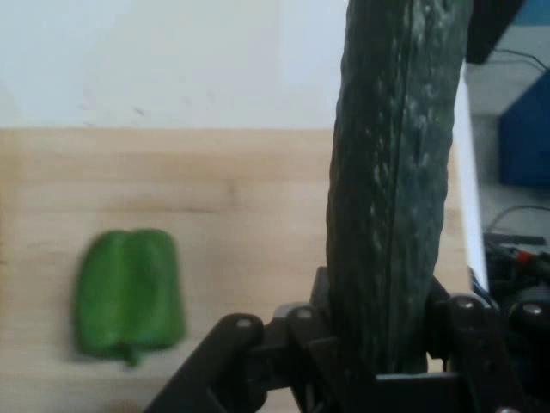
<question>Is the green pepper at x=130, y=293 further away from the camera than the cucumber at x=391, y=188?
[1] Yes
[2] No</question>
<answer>1</answer>
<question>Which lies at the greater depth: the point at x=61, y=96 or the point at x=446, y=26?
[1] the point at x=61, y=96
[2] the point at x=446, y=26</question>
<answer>1</answer>
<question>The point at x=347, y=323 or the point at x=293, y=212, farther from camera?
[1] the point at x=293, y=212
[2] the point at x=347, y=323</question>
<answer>1</answer>
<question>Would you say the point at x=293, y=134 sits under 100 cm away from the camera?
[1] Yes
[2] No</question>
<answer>1</answer>
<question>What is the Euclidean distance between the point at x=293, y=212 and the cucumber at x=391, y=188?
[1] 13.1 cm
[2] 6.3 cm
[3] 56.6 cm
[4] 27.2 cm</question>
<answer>4</answer>
